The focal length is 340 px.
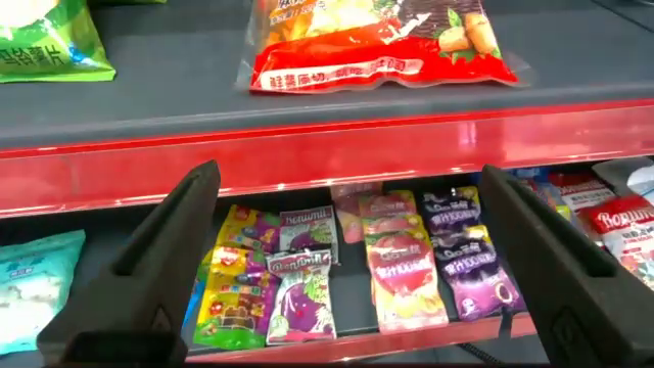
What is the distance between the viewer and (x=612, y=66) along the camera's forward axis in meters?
0.246

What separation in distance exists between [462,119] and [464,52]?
46 mm

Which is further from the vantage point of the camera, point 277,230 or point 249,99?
point 277,230

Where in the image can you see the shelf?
[306, 153]

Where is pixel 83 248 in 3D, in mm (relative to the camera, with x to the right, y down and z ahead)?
(-433, 100, 599)

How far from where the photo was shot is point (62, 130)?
19.3 centimetres

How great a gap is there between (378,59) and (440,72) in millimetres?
42

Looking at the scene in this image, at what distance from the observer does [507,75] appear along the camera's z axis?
0.729ft

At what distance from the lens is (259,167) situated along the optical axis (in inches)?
8.10

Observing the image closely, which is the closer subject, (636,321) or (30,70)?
(636,321)

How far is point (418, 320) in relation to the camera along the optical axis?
530 mm

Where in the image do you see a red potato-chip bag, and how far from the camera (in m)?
[378, 46], 0.211 m

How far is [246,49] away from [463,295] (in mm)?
497

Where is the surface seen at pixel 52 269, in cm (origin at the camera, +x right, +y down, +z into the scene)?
(-44.5, 12.5, 54.7)

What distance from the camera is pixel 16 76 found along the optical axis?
0.235m

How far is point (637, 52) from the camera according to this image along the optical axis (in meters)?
0.261

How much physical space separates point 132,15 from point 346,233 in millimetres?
455

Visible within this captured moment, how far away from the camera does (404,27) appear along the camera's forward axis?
0.678ft
